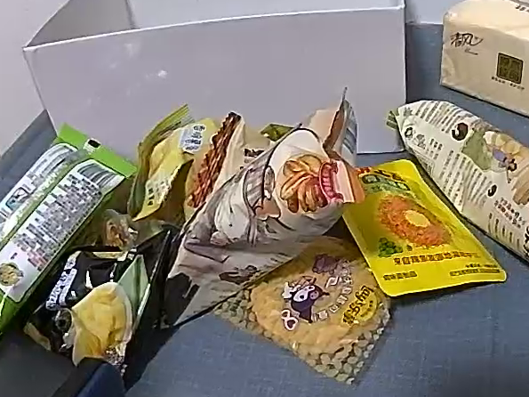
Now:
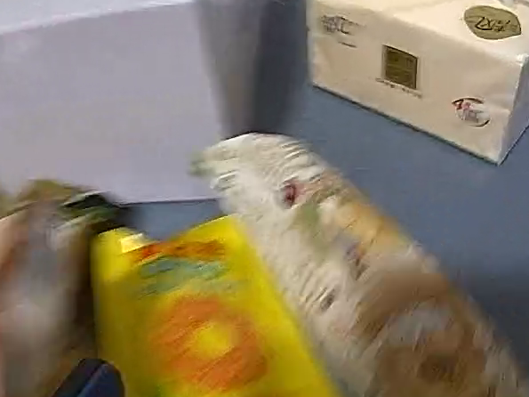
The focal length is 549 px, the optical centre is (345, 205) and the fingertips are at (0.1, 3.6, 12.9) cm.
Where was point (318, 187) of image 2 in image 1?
[480, 126]
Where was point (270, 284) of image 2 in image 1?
[442, 195]
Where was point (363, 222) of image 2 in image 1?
[510, 144]
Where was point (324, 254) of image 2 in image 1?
[487, 163]
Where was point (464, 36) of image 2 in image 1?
out of view
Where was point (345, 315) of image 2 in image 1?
[506, 194]
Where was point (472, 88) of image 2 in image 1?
out of view
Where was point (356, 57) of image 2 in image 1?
[477, 62]
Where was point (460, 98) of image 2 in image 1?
out of view
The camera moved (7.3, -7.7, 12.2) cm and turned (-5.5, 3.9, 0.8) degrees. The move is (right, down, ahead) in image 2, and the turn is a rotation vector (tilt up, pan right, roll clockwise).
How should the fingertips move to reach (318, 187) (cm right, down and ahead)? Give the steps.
Match in image 1: (480, 126)
Lens distortion: small
Corrected for the turn = (480, 126) rotated by (5.5, -3.9, -0.8) degrees = (442, 71)
Parallax in x = 442 - 318 = 124 px
Pixels from centre = 442 - 345 = 97 px
Depth = (focal length * move right - pixels from centre * move ahead) / parallax = (549 * 7.3 - 97 * 12.2) / 124 = (4007.7 - 1183.4) / 124 = 2824.3 / 124 = 22.8 cm
Right of the camera = (x - centre x) * depth / focal length = (318 - 345) * 22.8 / 549 = -1.1 cm
Down from the camera = (y - centre y) * depth / focal length = (187 - 205) * 22.8 / 549 = -0.7 cm
Offset = (right, down, depth) - fingertips = (-1.1, -0.7, 22.8) - (0.1, 3.6, 12.9) = (-1.2, -4.3, 9.9) cm
Between the fingers? no
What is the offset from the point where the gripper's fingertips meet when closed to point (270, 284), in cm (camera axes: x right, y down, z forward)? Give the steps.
Match in image 1: (442, 195)
Lens distortion: small
Corrected for the turn = (442, 195) rotated by (5.5, -3.9, -0.8) degrees = (404, 141)
Parallax in y = 141 - 284 = -143 px
Pixels from centre = 141 - 205 = -64 px
Depth = (focal length * move down - pixels from centre * move ahead) / parallax = (549 * (-7.7) - (-64) * 12.2) / (-143) = (-4227.3 - (-780.8)) / (-143) = -3446.5 / (-143) = 24.1 cm
Right of the camera = (x - centre x) * depth / focal length = (270 - 345) * 24.1 / 549 = -3.3 cm
Down from the camera = (y - centre y) * depth / focal length = (284 - 205) * 24.1 / 549 = 3.5 cm
Offset = (right, down, depth) - fingertips = (-3.3, 3.5, 24.1) - (0.1, 3.6, 12.9) = (-3.4, -0.1, 11.2) cm
Between the fingers? no
